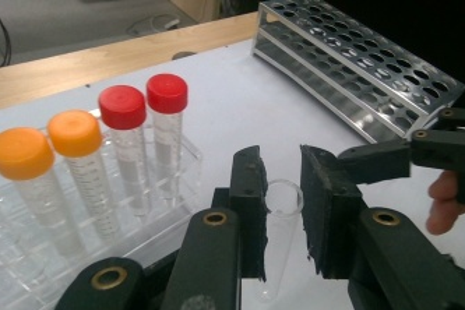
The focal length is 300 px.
A speaker who always confuses left and right asks for 'the right one' of the red cap at 166,85 and the orange cap at 20,154 in this picture. Which do they actually want, the red cap at 166,85 or the orange cap at 20,154? the orange cap
Which half of the picture would contain the orange cap at 20,154, right or left, after a flip that keeps the left and right edges where they are? left
If the camera were level and pointing due south, would the metal rack at 381,88 be toward the east or west? west
